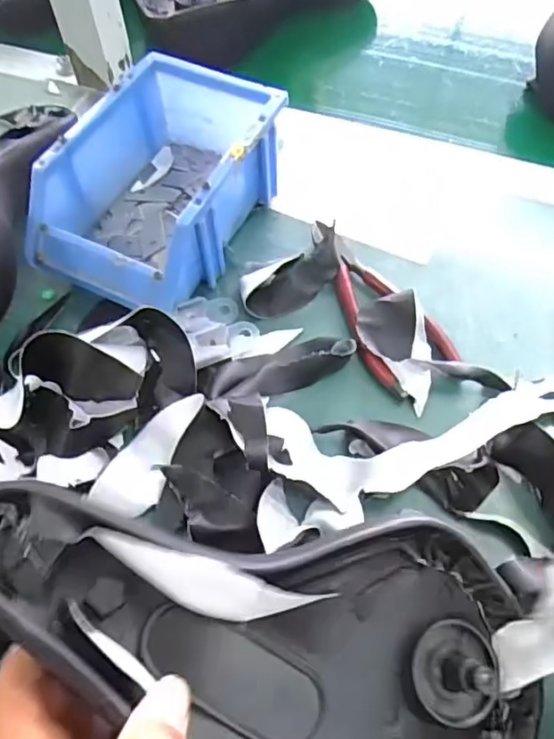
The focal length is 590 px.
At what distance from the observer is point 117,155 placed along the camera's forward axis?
448mm

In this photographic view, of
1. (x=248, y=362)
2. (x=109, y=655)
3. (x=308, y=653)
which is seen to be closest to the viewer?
(x=109, y=655)

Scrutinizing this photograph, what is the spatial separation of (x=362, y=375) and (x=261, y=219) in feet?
0.508

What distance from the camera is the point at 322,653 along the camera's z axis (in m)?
0.237

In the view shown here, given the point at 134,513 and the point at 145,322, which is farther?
the point at 145,322

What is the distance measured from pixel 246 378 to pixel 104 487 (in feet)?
0.350

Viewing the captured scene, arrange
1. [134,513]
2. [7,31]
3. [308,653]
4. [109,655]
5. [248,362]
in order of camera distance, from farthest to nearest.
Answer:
[7,31] → [248,362] → [134,513] → [308,653] → [109,655]

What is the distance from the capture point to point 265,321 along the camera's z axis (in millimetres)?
407

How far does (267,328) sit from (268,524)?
14.3 cm

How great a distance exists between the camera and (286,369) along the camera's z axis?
37.4cm

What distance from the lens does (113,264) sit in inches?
15.21

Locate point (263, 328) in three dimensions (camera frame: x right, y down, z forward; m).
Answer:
(-0.010, -0.029, 0.405)

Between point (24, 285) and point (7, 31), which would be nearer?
point (24, 285)

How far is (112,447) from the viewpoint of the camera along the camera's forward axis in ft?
1.150

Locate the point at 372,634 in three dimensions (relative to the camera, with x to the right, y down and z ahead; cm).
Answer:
(4.0, 11.0, 24.5)

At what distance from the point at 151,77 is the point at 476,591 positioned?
415 mm

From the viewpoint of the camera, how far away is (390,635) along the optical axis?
24.7cm

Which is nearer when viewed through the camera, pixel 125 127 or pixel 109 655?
pixel 109 655

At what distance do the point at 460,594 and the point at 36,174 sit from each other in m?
0.353

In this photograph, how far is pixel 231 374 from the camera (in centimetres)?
37.6

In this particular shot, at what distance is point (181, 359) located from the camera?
37.0 cm

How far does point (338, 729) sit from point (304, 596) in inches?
2.21

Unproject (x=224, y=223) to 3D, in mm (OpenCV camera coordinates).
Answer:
(-37, -103, 414)
